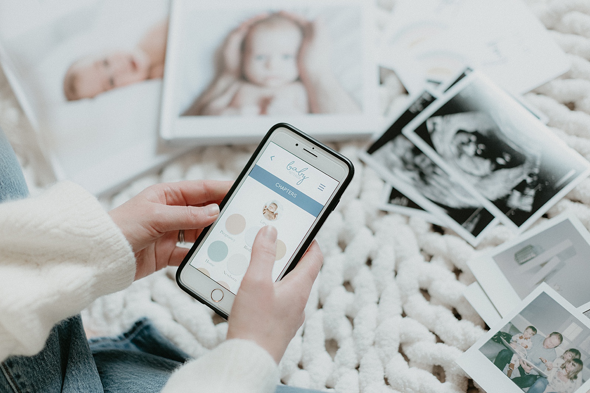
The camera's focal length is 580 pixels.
**Question:** For a 33 millimeters opening, is the black phone case narrow enough?
**Answer:** no

**Question:** would the smartphone be more than 30 millimeters across
**Answer:** yes

**Question:** How long is the black and white ultrasound photo at column 433, row 184, as best you can tell?
**Answer:** 105 millimeters

**Question:** Measure the black phone case for me, longest side.
**Answer:** 145 millimeters

**Question:** Next: overall length of the smartphone.
**Answer:** 144 millimeters

